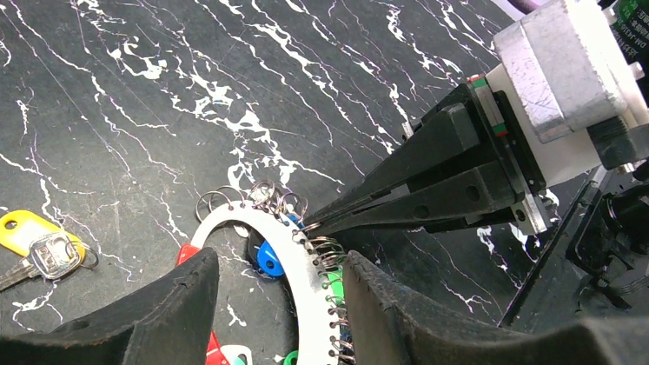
### From the camera's view, is the bare metal key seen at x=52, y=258 to the left of my hand?
Options: No | Yes
Yes

### which way must the yellow tag travel sideways to end up centred in the photo?
Options: right | left
right

